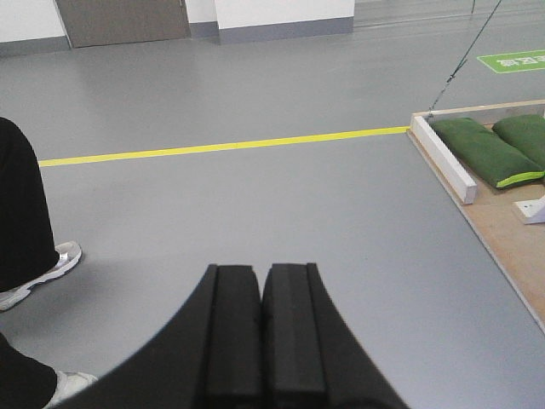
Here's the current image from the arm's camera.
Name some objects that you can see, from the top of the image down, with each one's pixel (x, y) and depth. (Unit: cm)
green cushion: [526, 133], 158.5 cm
green cushion: [499, 164], 144.4 cm
white wooden block: [463, 186], 139.5 cm
white wooden block: [530, 211], 131.1 cm
wooden board: [518, 248], 123.9 cm

